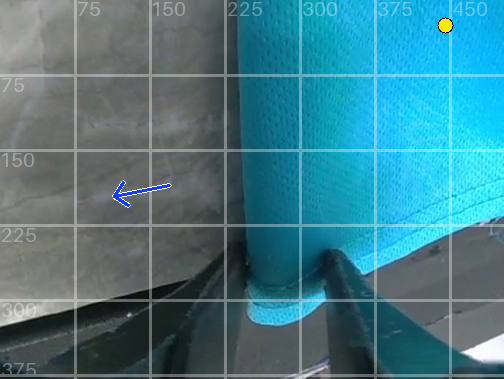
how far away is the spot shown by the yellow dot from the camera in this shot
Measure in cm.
11.5cm
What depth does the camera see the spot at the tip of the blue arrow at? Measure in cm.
11.9cm
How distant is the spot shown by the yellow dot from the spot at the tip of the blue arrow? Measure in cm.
8.2cm
